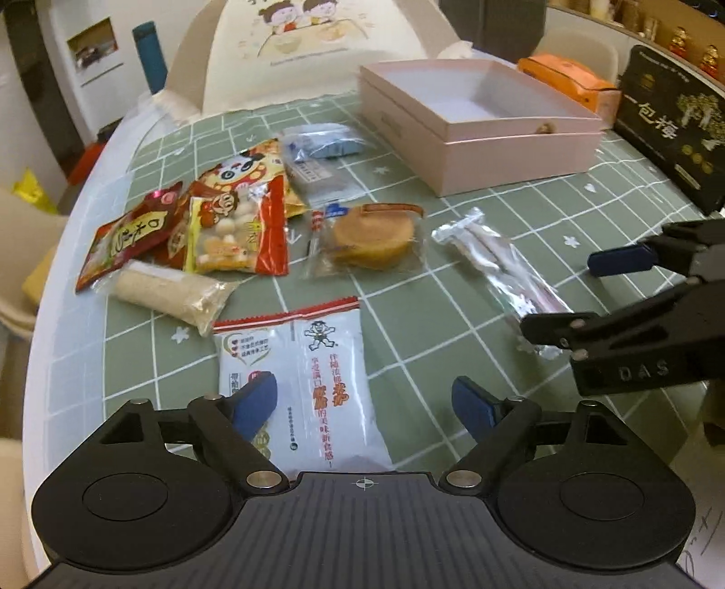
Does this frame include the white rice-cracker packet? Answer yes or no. yes
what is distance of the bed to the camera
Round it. not in the image
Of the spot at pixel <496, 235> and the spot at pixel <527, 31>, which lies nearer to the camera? the spot at pixel <496, 235>
